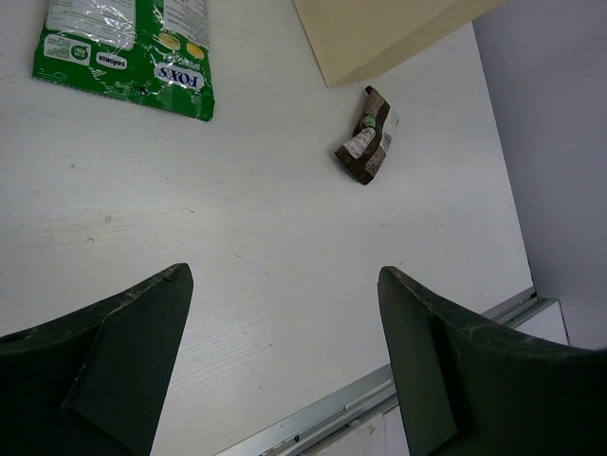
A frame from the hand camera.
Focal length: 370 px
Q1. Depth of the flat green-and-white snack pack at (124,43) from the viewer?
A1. 28.4 centimetres

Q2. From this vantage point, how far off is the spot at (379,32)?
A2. 35.2 centimetres

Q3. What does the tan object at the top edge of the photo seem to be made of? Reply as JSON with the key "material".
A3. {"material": "paper or cardboard"}

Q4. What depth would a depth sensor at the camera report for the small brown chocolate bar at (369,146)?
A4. 41.7 centimetres

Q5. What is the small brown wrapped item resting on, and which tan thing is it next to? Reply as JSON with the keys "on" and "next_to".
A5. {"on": "white tabletop", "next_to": "tan paper or cardboard object"}

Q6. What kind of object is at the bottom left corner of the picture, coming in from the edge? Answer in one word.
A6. gripper

